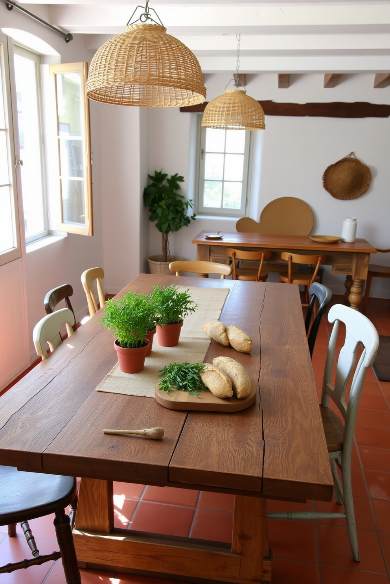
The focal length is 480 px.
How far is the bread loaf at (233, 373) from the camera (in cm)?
166.0
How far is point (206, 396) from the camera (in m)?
1.590
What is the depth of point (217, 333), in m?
2.178
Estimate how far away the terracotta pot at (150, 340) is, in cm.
198.9
